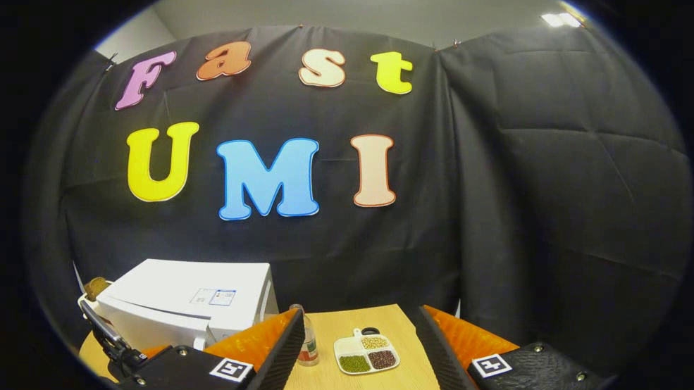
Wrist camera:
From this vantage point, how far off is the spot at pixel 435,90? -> 35in
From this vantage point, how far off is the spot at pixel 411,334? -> 21in
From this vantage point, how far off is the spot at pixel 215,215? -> 27in
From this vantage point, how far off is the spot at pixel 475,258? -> 29in
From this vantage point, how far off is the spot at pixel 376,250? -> 32in
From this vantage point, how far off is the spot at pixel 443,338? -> 3in
